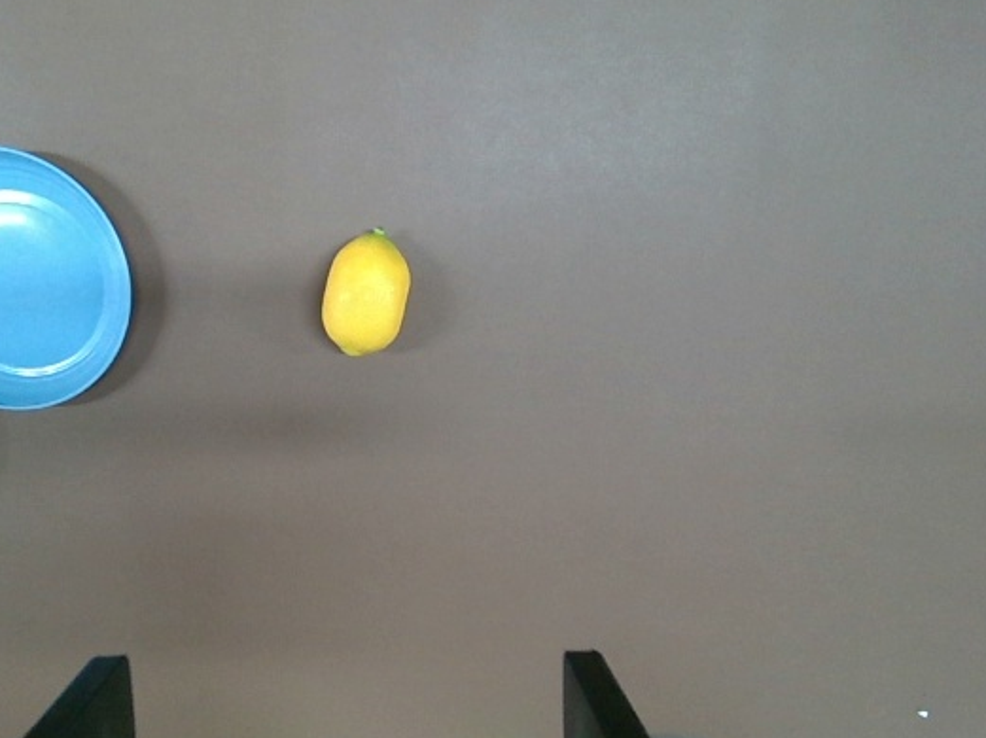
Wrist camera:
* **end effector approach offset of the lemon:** 0.357 m
